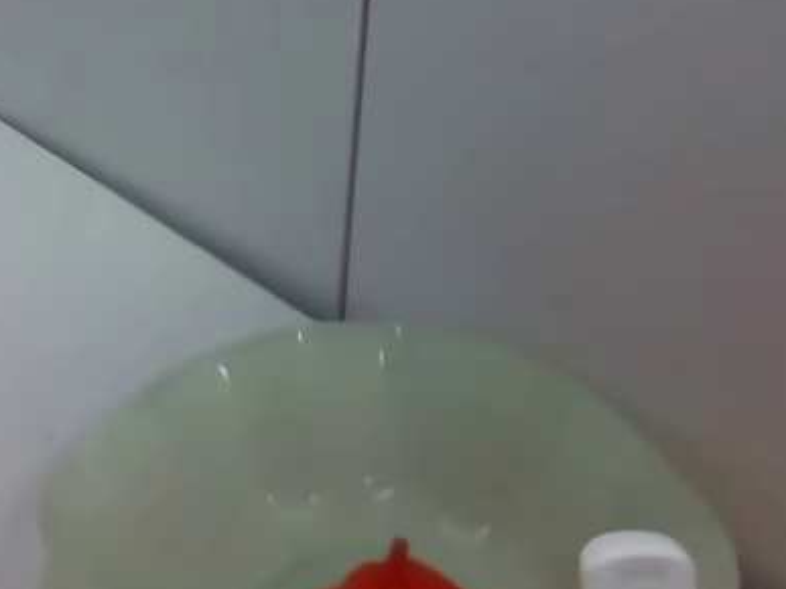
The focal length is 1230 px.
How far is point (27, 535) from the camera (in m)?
0.449
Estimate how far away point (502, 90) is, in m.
0.435
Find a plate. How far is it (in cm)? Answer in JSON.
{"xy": [273, 433], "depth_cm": 45.3}
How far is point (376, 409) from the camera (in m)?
0.463
